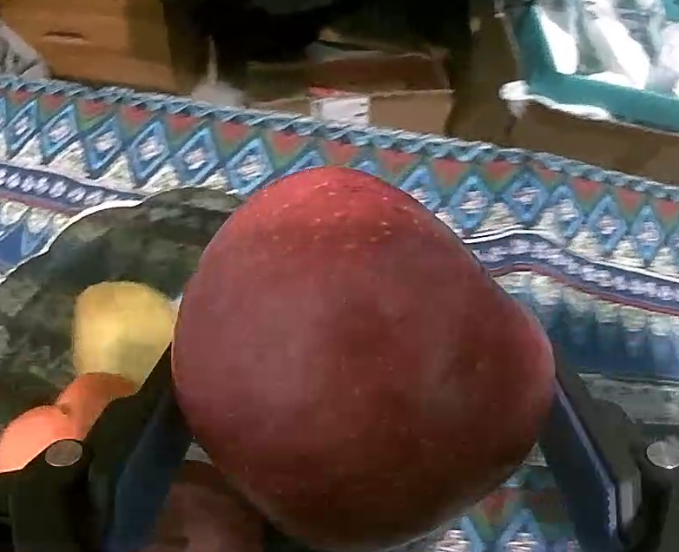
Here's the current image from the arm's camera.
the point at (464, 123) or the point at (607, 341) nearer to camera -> The point at (607, 341) is in front.
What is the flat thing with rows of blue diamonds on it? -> a patterned tablecloth
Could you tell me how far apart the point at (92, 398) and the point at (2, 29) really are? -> Roughly 80 centimeters.
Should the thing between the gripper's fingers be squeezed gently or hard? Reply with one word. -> Gently
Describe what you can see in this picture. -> A gripper holds a large dark red fruit above a patterned tablecloth, with yellow and orange fruit on a dark dish to the left.
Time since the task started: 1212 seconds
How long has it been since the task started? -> It has been 1212 seconds since the task started.
